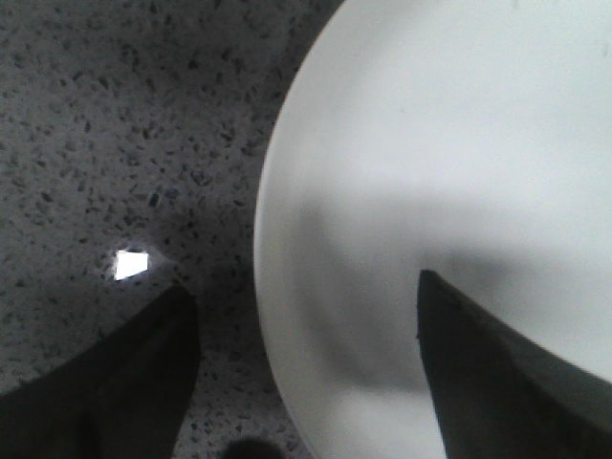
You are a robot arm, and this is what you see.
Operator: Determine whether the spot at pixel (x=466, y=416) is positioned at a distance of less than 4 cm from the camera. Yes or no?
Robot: No
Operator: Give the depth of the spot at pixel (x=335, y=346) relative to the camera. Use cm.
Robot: The spot at pixel (x=335, y=346) has a depth from the camera of 12.8 cm.
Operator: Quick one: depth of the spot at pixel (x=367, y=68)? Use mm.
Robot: Along the camera's viewing axis, the spot at pixel (x=367, y=68) is 121 mm out.
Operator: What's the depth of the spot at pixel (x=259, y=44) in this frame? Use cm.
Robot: The spot at pixel (x=259, y=44) appears at a camera distance of 12.8 cm.
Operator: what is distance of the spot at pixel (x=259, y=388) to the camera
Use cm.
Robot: Measured from the camera, the spot at pixel (x=259, y=388) is 13.3 cm away.
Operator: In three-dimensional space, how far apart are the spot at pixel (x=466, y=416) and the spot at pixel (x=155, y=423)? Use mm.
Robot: The spot at pixel (x=466, y=416) and the spot at pixel (x=155, y=423) sit about 61 mm from each other.
